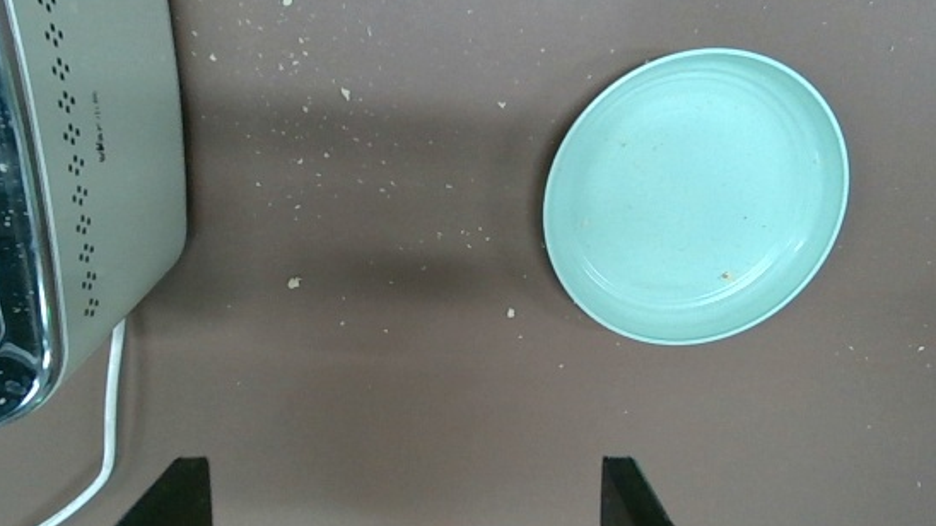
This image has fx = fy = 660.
Question: Which side of the mint-green plate at <701, 180> would you tap to send it away from the middle of the picture, right or left?
Answer: left

Question: Rotate the picture 90 degrees anticlockwise: which edge, top or bottom, is the toaster at <43, 175> now closer to?
Answer: bottom

